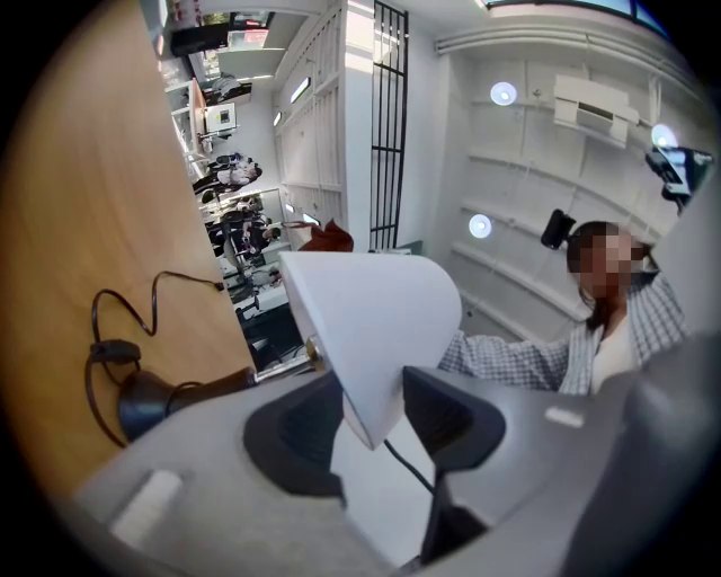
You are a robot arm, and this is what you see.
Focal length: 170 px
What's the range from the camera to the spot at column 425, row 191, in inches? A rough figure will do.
139 in
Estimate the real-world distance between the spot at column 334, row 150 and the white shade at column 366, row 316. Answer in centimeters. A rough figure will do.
327 cm
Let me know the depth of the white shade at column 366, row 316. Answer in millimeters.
113 mm
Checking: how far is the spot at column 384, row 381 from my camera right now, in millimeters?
107 mm
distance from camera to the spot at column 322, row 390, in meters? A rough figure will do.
0.08 m
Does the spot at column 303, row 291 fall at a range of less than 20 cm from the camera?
yes
